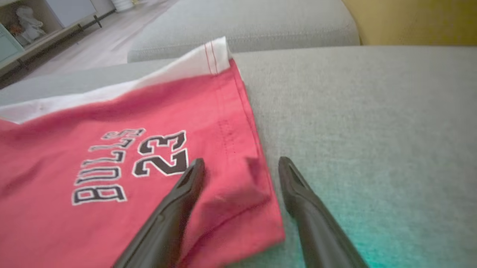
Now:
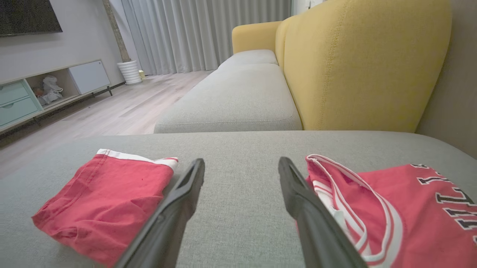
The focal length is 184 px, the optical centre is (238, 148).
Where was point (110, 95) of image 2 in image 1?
[99, 27]
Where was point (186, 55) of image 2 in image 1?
out of view
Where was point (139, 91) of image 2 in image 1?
[131, 18]
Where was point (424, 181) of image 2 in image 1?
out of view
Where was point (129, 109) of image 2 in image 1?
[119, 41]
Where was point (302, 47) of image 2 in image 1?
out of view
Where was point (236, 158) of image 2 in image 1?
[255, 109]
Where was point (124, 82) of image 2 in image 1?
[114, 10]
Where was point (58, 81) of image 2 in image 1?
[34, 13]
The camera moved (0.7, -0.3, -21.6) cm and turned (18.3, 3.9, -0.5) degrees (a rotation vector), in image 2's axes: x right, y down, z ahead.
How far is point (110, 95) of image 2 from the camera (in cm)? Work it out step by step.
In image 1: (99, 27)
Lens distortion: too large to triangulate
Depth by eye ≈ 265.5 cm
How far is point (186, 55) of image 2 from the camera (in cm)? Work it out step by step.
In image 1: out of view, so can't triangulate
Depth by eye ≈ 360.3 cm
